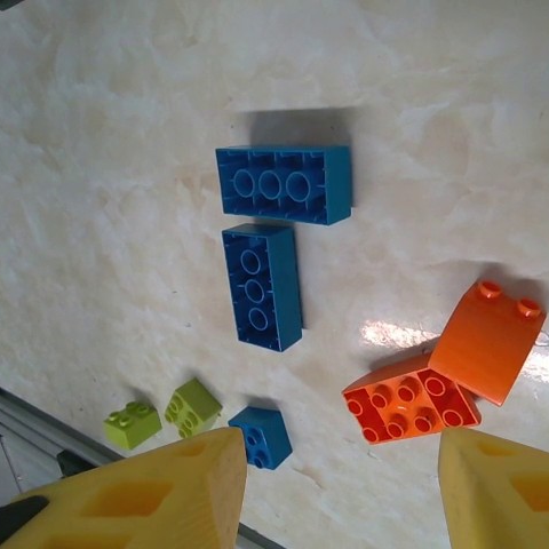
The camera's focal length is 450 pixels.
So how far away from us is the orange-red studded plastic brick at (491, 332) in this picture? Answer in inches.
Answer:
6.8 inches
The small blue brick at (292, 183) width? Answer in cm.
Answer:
3.3 centimeters
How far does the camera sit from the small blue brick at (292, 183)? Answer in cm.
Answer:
20.0 centimeters
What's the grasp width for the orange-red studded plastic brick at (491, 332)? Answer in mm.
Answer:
31 millimeters
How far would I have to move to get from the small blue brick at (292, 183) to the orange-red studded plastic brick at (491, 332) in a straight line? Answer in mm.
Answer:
105 millimeters
